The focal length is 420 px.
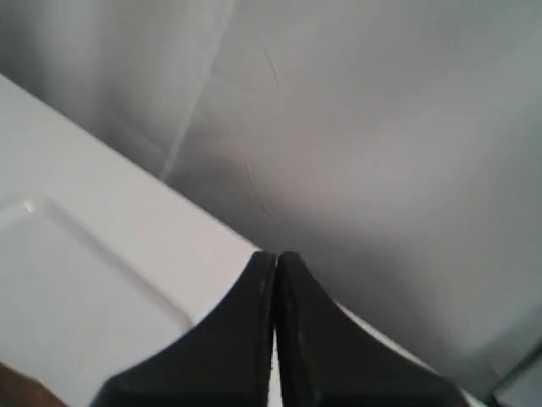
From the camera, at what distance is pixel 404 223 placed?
630mm

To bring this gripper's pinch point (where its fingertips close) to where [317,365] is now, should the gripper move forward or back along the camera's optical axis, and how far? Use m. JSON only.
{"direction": "back", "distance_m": 0.059}

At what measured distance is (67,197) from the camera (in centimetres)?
57.1

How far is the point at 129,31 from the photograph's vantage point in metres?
0.624

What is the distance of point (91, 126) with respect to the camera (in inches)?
29.20

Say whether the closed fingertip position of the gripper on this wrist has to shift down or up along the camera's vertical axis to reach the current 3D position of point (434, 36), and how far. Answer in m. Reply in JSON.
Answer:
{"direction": "up", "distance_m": 0.214}

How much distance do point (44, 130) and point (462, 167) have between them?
614 mm

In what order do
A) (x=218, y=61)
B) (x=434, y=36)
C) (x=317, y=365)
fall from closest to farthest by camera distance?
(x=317, y=365) → (x=434, y=36) → (x=218, y=61)

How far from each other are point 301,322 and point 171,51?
0.605m

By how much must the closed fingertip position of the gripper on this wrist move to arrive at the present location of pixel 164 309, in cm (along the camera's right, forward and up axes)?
(-12.9, 38.8, -11.5)

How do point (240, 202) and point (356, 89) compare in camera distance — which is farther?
point (240, 202)

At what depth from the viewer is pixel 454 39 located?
50.0 centimetres

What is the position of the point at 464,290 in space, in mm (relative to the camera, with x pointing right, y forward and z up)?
(298, 644, -158)

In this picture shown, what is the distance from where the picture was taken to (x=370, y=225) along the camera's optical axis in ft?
2.134

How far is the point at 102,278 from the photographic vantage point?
1.653 ft

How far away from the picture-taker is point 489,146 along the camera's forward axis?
0.537 meters

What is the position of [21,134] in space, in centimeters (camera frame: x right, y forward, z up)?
(-36.5, 61.9, 7.7)

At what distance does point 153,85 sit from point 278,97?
0.672 ft

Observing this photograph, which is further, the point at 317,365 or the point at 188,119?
the point at 188,119

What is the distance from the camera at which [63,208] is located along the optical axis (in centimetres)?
55.3

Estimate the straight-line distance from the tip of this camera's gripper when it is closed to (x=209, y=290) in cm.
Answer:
46.2

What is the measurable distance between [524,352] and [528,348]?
0.011 meters

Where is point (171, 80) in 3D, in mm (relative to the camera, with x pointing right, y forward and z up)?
(-152, 644, 164)

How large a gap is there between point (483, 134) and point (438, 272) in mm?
230

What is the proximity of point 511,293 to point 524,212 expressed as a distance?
0.137 m

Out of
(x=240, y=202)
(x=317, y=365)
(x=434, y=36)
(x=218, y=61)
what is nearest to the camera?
(x=317, y=365)

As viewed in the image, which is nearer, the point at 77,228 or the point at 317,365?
the point at 317,365
